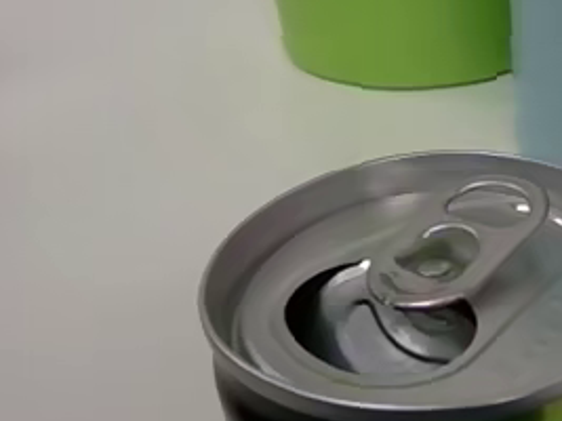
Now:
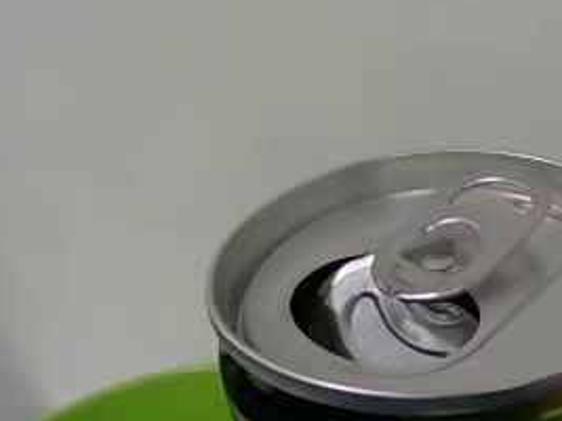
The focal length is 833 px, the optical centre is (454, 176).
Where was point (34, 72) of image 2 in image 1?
out of view
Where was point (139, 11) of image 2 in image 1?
out of view
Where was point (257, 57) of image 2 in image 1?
out of view
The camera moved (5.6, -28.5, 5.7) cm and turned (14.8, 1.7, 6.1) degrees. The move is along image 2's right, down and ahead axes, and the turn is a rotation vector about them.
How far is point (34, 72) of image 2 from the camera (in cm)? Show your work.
In image 1: out of view, so can't triangulate
Depth by eye ≈ 49.4 cm
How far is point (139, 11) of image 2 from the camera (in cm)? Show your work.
In image 1: out of view, so can't triangulate
Depth by eye ≈ 39.5 cm
